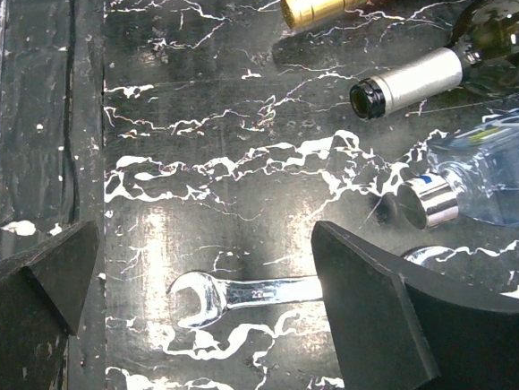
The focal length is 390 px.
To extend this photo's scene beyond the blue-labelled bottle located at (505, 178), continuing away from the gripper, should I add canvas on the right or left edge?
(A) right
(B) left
A
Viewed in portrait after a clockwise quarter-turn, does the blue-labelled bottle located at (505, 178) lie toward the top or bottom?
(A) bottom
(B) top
A
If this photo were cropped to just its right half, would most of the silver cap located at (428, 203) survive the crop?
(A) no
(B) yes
B
